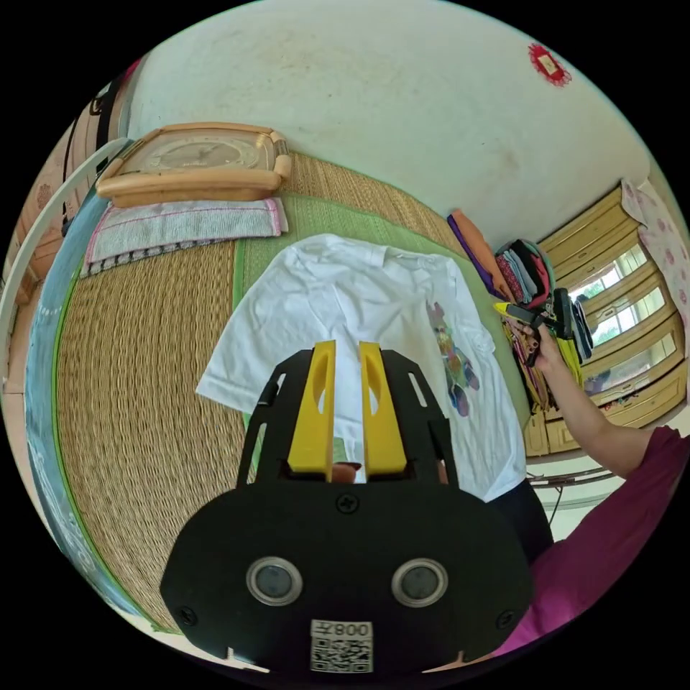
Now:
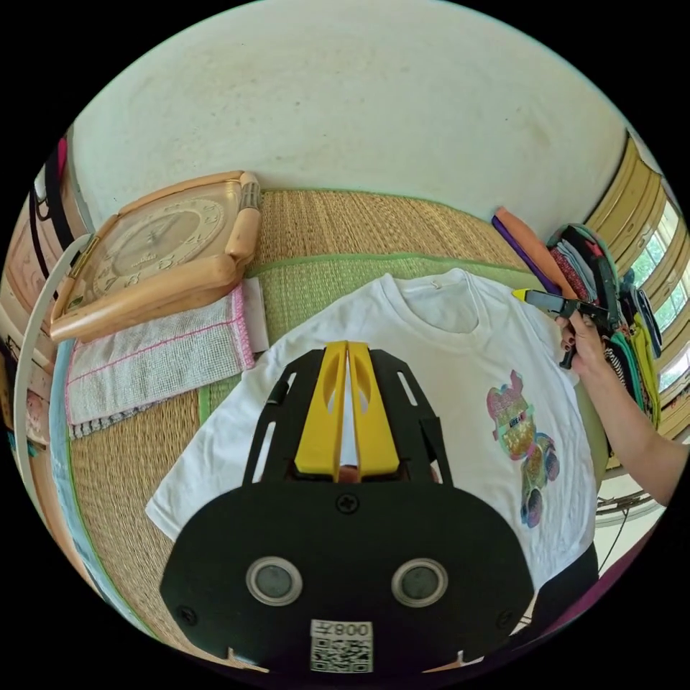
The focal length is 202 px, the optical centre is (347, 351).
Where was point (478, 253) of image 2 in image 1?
[426, 232]
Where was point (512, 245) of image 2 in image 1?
[458, 238]
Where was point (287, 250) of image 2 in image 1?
[297, 189]
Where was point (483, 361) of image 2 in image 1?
[414, 283]
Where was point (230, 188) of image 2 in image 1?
[260, 139]
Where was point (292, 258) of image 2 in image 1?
[301, 194]
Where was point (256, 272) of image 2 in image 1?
[280, 195]
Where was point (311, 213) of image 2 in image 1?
[314, 174]
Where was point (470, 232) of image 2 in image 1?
[424, 218]
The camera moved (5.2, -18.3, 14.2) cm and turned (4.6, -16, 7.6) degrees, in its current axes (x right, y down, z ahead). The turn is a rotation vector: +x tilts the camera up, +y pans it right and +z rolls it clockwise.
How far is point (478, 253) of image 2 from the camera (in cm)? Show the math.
Same point in image 1: (426, 232)
Lens distortion: too large to triangulate
Estimated depth ≈ 46.8 cm
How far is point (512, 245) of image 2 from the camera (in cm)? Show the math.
Same point in image 1: (458, 238)
Lens distortion: too large to triangulate
Estimated depth ≈ 61.0 cm
